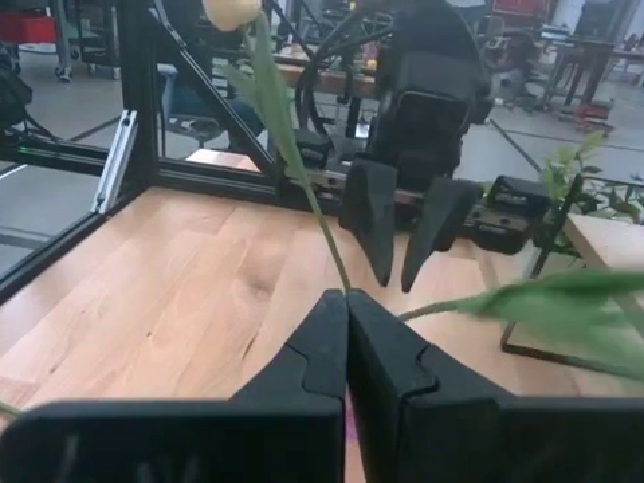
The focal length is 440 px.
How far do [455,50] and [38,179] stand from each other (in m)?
2.592

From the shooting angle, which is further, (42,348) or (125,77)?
(125,77)

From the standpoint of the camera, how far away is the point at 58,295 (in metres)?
0.398

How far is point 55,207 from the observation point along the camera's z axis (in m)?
2.056

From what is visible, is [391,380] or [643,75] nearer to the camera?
[391,380]

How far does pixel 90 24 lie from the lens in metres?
3.626

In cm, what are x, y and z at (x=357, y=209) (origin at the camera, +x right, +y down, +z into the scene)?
(2.3, -2.1, 29.2)

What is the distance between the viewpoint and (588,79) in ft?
13.519

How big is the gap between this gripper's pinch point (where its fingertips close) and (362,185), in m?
0.182

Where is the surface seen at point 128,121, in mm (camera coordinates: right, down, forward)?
(-261, -162, 574)

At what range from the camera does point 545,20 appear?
3984mm

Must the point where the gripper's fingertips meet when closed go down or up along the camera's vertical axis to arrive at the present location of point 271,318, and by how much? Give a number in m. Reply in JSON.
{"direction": "down", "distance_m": 0.055}

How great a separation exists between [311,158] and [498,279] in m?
0.329

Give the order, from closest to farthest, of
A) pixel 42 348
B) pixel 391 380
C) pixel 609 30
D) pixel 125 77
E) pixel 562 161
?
pixel 391 380 → pixel 42 348 → pixel 562 161 → pixel 125 77 → pixel 609 30

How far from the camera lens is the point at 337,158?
1.050 feet

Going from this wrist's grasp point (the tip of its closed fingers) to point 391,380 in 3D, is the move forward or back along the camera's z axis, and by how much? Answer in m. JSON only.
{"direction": "back", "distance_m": 0.044}

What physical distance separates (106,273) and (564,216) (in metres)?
0.427

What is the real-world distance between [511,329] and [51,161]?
2.156ft

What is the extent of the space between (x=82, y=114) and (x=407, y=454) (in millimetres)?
3667

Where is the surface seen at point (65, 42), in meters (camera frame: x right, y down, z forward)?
(-2.194, -1.702, 3.596)

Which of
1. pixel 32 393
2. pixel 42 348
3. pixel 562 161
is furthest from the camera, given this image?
pixel 562 161

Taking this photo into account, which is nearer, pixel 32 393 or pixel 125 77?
pixel 32 393

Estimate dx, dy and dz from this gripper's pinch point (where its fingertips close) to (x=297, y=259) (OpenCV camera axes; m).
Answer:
(-0.036, 0.003, 0.397)

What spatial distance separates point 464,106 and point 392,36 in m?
0.073

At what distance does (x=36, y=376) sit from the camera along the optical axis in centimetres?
31.6

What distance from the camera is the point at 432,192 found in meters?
0.280

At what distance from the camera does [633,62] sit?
13.086 feet
